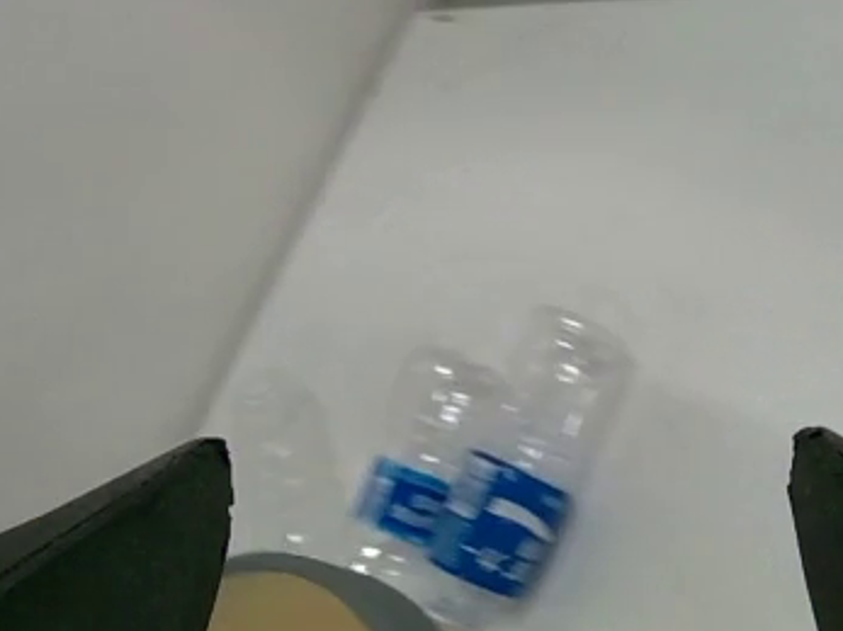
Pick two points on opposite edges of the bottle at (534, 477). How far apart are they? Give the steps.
Real size ≈ 6.8 cm
Edge pixels: (471, 449), (573, 494)
Apparent size = √((573 − 471)² + (494 − 449)²) = 111 px
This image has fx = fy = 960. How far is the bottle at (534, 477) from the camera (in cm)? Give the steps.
Distance from the camera = focal length × real size / apparent size = 960 × 6.8 / 111 = 58.8 cm
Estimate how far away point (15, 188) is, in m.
0.754
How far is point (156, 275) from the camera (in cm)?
83.5
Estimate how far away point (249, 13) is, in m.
0.849
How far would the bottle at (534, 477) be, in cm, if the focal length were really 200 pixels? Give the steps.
Distance from the camera = focal length × real size / apparent size = 200 × 6.8 / 111 = 12.3 cm
